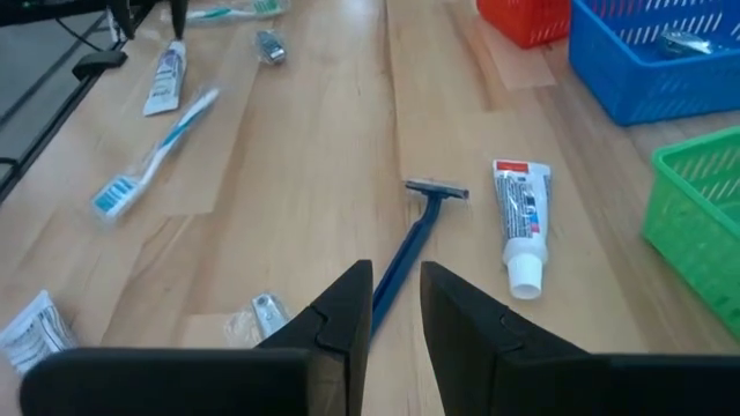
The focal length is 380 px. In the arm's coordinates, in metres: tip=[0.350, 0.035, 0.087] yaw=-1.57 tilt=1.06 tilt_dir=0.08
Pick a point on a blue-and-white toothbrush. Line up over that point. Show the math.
Blue-and-white toothbrush: pixel (121, 191)
Spot straight below the gripper: (417, 377)
Error right in the image: about -0.209 m
Error up in the image: about 0.134 m
Image right, in the arm's axes = (cos(yaw), sin(yaw)) = (cos(-1.57), sin(-1.57)) = (0.001, -1.000)
Image up, in the arm's axes = (-sin(yaw), cos(yaw)) = (1.000, 0.001)
Move = error right * image right + error up * image up = -0.209 * (0.001, -1.000) + 0.134 * (1.000, 0.001) = (0.134, 0.209) m
Target = tip + move = (0.350, 0.035) + (0.134, 0.209) = (0.484, 0.244) m
Length of the move = sqrt(0.134^2 + 0.209^2) = 0.248 m
Lined up before moving (within 0.02 m)? 0.248 >= 0.02, so no
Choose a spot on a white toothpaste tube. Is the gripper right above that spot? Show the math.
White toothpaste tube: pixel (520, 177)
Spot straight below the gripper: (417, 377)
Error right in the image: about 0.076 m
Error up in the image: about 0.116 m
Image right, in the arm's axes = (cos(yaw), sin(yaw)) = (cos(-1.57), sin(-1.57)) = (0.001, -1.000)
Image up, in the arm's axes = (-sin(yaw), cos(yaw)) = (1.000, 0.001)
Move = error right * image right + error up * image up = 0.076 * (0.001, -1.000) + 0.116 * (1.000, 0.001) = (0.116, -0.076) m
Target = tip + move = (0.350, 0.035) + (0.116, -0.076) = (0.466, -0.041) m
Length of the move = sqrt(0.116^2 + (-0.076)^2) = 0.139 m
Lined up (within 0.02 m)? 0.139 >= 0.02, so no
